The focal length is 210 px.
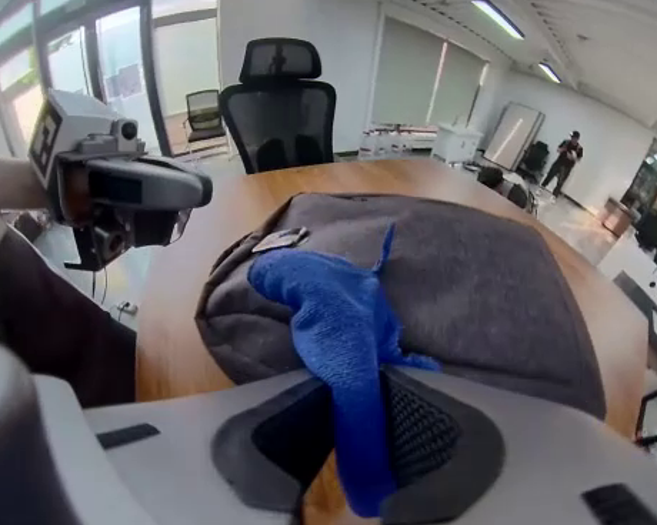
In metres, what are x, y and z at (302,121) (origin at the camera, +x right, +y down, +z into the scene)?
(-0.137, -0.647, 0.895)

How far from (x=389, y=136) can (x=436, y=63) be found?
1.941 m

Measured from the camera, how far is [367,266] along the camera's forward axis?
6.62 inches

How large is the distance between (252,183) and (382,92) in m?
4.099

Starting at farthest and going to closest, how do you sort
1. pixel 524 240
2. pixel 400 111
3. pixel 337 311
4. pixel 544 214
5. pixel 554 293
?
1. pixel 400 111
2. pixel 544 214
3. pixel 524 240
4. pixel 554 293
5. pixel 337 311

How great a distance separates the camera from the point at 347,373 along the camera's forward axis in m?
0.088

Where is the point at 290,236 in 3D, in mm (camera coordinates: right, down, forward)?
(-47, -33, 267)

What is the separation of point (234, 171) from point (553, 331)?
3.155 metres

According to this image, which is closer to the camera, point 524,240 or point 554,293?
point 554,293

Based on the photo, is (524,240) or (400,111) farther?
(400,111)

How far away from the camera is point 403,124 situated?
3.824m

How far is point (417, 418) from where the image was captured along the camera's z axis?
6.7 centimetres

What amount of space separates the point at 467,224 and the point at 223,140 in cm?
382.9

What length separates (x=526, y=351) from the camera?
0.101 metres

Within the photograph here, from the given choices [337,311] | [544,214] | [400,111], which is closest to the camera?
[337,311]

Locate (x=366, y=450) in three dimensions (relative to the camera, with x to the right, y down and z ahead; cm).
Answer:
(1.5, 8.6, 8.0)

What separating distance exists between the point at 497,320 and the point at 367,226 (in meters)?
0.144

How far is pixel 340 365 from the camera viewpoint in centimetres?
9.0

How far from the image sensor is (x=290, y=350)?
15.3 centimetres

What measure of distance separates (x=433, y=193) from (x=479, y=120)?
5.996 m

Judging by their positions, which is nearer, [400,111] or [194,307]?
[194,307]

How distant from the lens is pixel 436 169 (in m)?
0.722

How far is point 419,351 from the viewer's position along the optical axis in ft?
0.405
